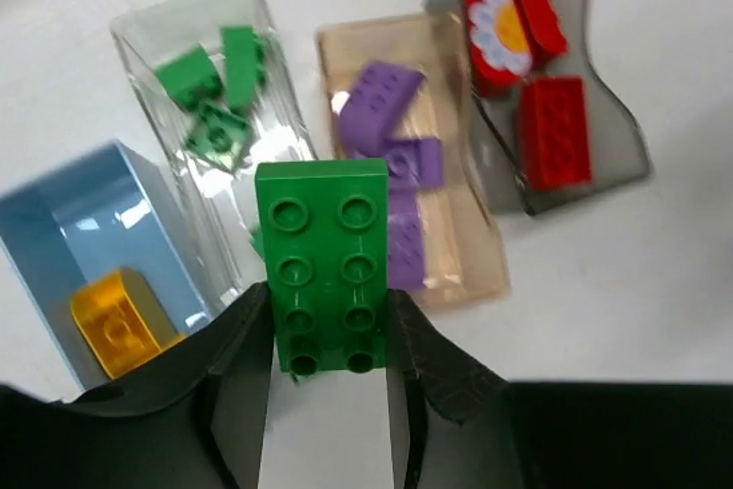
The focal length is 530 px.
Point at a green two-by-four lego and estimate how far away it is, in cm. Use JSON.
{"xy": [323, 255], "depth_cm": 13.3}
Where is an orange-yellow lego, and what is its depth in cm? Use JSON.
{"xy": [119, 322], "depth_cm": 28.6}
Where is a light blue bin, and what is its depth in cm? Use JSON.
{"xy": [66, 229], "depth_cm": 32.2}
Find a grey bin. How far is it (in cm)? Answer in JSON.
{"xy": [606, 115], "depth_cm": 31.5}
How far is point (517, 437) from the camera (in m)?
0.040
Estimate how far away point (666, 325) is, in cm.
36.9
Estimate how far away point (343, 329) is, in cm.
14.2
